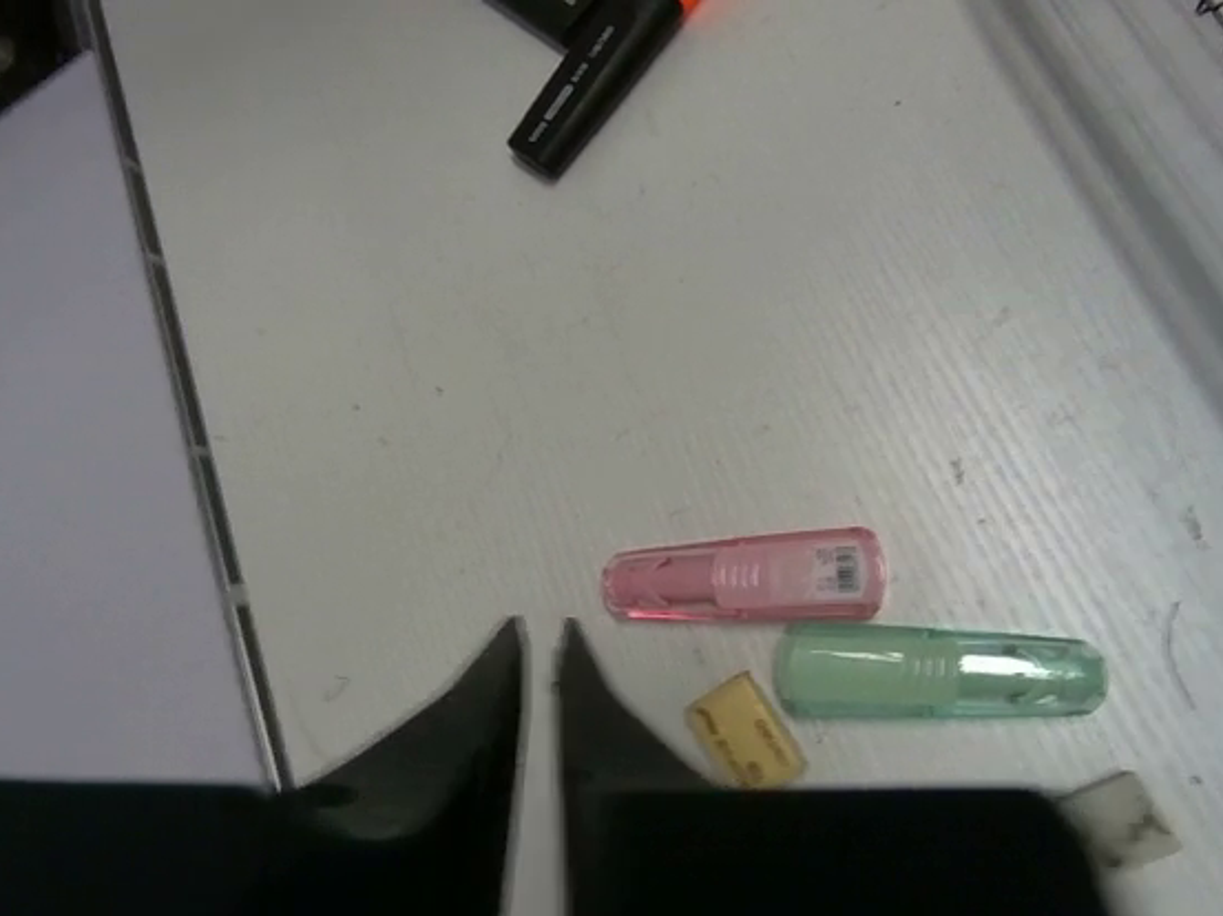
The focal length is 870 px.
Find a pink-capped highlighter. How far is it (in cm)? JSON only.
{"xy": [806, 574], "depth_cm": 25.1}
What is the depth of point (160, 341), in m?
0.36
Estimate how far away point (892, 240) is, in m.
0.27
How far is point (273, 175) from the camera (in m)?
0.36
